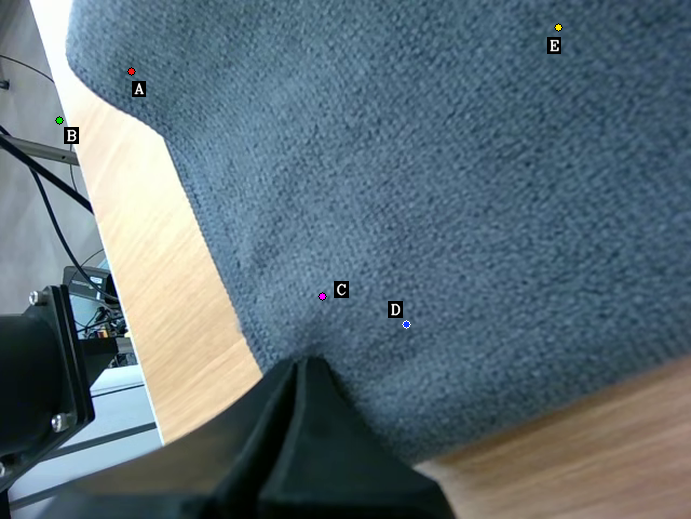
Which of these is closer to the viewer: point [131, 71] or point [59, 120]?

Point [131, 71]

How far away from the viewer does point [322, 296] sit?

4.1 in

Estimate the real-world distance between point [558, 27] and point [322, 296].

3.0 in

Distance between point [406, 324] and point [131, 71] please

4.4 in

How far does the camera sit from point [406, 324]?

3.7 in

